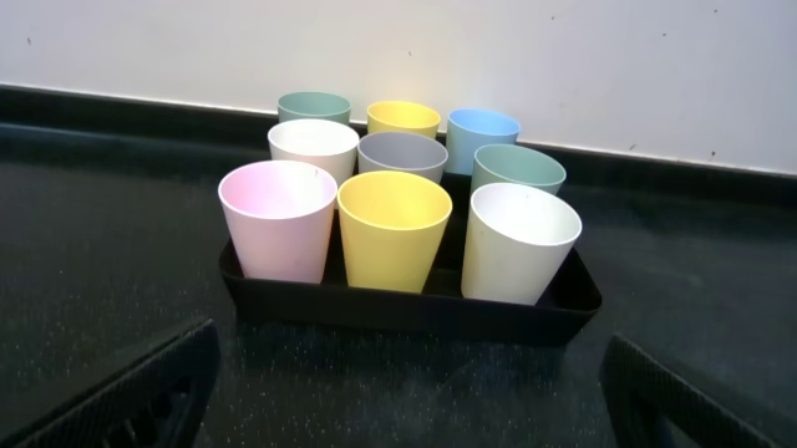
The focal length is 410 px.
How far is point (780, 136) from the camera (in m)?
0.475
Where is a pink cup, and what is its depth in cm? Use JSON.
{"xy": [278, 193], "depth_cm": 28.7}
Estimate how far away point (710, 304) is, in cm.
34.7
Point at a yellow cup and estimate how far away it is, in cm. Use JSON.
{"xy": [394, 204], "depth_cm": 29.3}
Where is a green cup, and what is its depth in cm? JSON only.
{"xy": [513, 163], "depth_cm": 36.4}
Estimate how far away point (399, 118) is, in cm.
43.1
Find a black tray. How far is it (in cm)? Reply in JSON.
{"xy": [432, 311], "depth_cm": 27.0}
